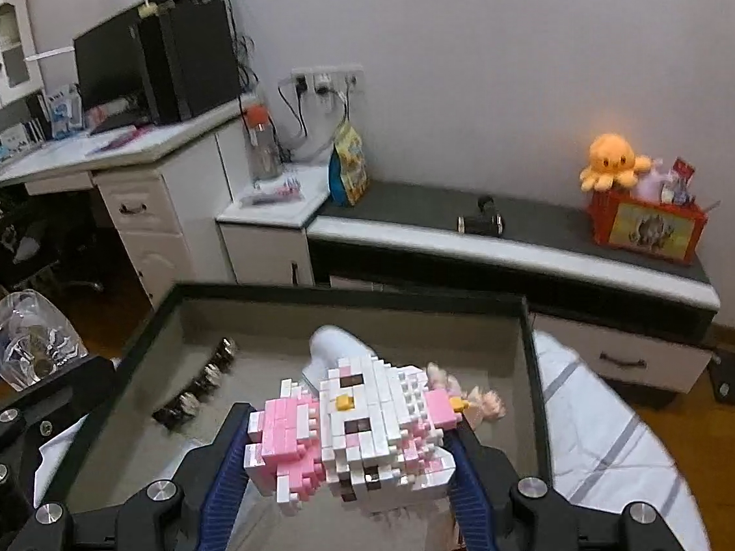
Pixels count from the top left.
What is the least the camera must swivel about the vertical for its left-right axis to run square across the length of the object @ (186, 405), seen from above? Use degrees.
32°

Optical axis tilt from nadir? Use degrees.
53°

